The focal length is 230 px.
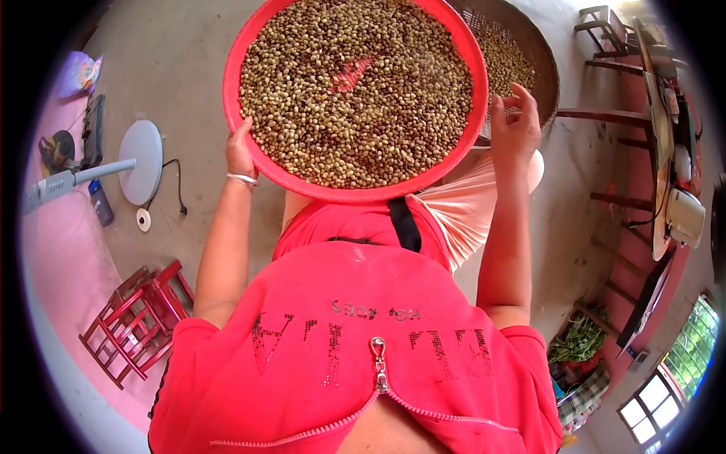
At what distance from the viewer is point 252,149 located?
1.107 ft

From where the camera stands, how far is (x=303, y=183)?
0.37m

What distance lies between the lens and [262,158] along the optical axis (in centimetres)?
34.6

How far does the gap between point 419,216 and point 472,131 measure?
196 mm

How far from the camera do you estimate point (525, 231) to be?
0.28 meters

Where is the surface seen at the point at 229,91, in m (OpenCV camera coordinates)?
(-0.255, -0.247, 0.287)

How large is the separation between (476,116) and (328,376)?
18.15 inches

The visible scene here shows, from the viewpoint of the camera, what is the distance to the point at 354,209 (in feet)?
1.17

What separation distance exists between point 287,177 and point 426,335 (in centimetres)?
32.5

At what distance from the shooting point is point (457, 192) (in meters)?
0.47

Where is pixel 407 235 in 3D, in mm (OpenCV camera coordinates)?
(44, 3, 329)

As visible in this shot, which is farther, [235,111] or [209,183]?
[209,183]

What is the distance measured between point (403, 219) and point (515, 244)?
6.67 inches

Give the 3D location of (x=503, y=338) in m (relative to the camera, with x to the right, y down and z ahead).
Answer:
(0.134, 0.110, 0.198)

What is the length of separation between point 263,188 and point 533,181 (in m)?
0.88

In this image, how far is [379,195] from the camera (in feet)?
1.25

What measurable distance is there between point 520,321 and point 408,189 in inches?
10.99

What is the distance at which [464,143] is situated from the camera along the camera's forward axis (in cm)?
39.0

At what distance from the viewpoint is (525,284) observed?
0.937 ft

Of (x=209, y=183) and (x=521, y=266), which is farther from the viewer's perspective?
(x=209, y=183)
